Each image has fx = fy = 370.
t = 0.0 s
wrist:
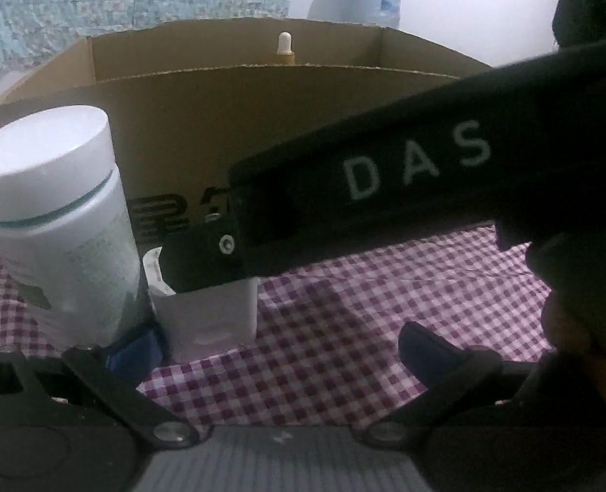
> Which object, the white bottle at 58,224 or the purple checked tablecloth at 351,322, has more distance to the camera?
purple checked tablecloth
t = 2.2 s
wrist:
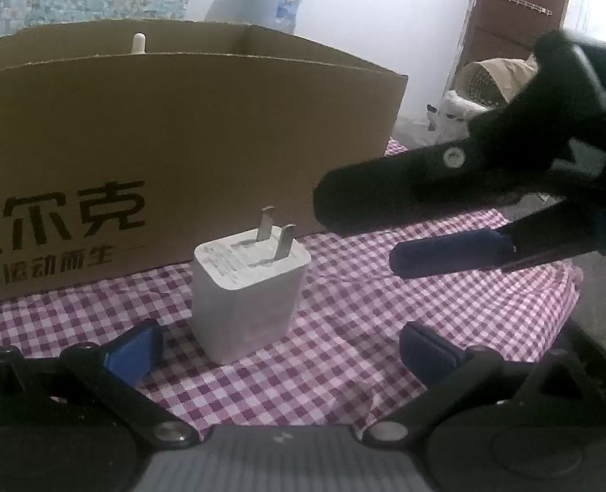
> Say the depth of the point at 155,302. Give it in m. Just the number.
0.170
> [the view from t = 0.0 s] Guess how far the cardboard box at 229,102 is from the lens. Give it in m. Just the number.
0.146
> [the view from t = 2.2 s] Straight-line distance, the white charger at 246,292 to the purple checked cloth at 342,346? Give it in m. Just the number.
0.070
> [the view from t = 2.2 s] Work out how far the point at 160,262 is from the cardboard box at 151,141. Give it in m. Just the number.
0.070
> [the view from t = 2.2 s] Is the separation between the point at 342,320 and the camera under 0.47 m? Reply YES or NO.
YES
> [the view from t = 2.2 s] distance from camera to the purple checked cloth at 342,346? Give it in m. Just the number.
0.178
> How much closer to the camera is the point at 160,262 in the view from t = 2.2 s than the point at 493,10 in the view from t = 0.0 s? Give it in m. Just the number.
1.483
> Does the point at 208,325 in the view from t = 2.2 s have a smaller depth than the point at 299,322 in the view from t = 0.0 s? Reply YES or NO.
YES
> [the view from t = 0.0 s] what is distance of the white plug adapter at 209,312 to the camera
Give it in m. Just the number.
0.137
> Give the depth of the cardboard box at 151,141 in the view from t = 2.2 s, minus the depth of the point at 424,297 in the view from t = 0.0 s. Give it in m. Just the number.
-0.054
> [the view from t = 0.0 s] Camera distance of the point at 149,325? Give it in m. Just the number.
0.135
